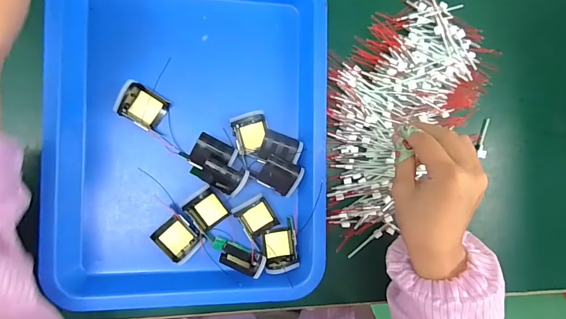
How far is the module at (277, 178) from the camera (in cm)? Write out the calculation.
Opposite edges: (263, 165), (298, 185)
True size ≈ 4.2 cm
Size in the image = sqrt((298 - 263)^2 + (185 - 165)^2) = 40 px
Focal length ≈ 340 px
Distance = focal length * true size / size in the image = 340 * 4.2 / 40 = 35.7 cm
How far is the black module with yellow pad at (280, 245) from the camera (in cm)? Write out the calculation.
Opposite edges: (287, 217), (293, 269)
True size ≈ 5.4 cm
Size in the image = sqrt((293 - 287)^2 + (269 - 217)^2) = 52 px
Distance = focal length * true size / size in the image = 340 * 5.4 / 52 = 35.3 cm
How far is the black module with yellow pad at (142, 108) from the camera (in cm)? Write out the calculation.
Opposite edges: (120, 91), (164, 116)
True size ≈ 5.1 cm
Size in the image = sqrt((164 - 120)^2 + (116 - 91)^2) = 51 px
Distance = focal length * true size / size in the image = 340 * 5.1 / 51 = 34.0 cm
